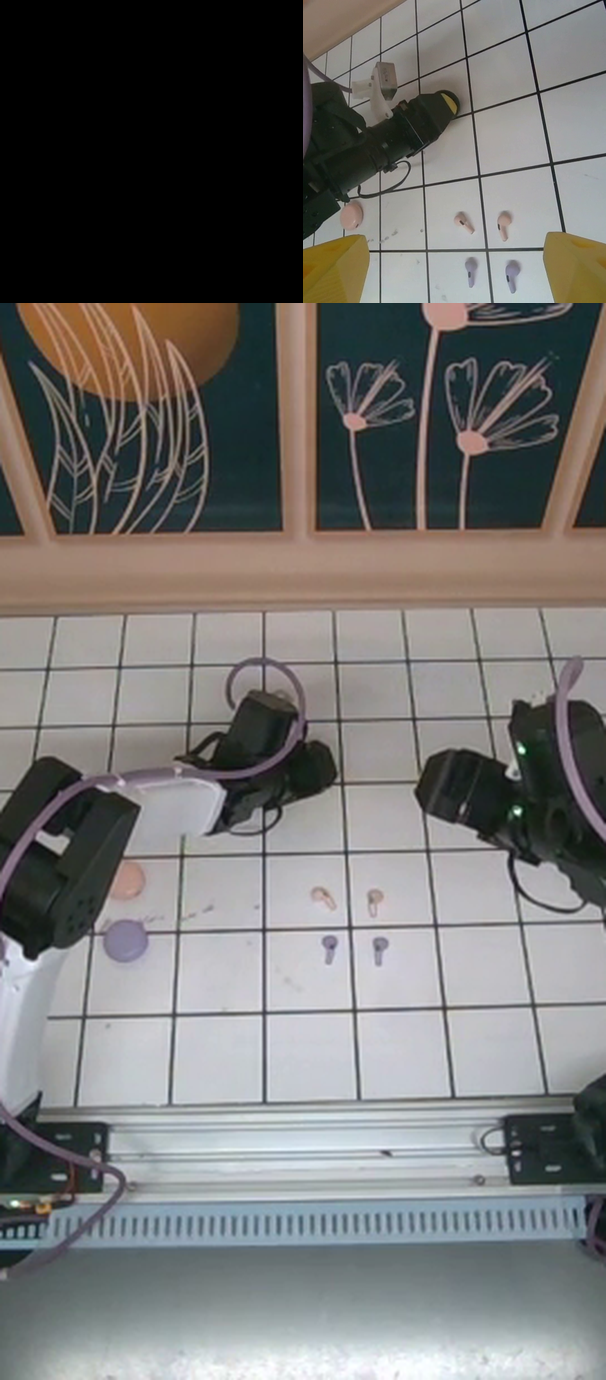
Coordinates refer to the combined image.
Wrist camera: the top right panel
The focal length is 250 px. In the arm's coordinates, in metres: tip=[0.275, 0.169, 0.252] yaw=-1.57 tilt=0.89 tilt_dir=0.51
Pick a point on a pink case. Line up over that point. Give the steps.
Pink case: pixel (352, 215)
Where the gripper would land: (562, 231)
Offset right in the image ≈ -0.356 m
Offset up in the image ≈ 0.029 m
Image right, in the arm's axes = (cos(yaw), sin(yaw)) = (cos(-1.57), sin(-1.57)) = (0.001, -1.000)
Image up, in the arm's axes = (-sin(yaw), cos(yaw)) = (1.000, 0.001)
Move = offset right × image right + offset up × image up = -0.356 × (0.001, -1.000) + 0.029 × (1.000, 0.001) = (0.029, 0.356) m
New position = tip + move = (0.275, 0.169) + (0.029, 0.356) = (0.304, 0.525) m
Length of the move = √(0.029² + 0.356²) = 0.357 m
Lined up before the move (within 0.02 m)? 0.357 ≥ 0.02, so no
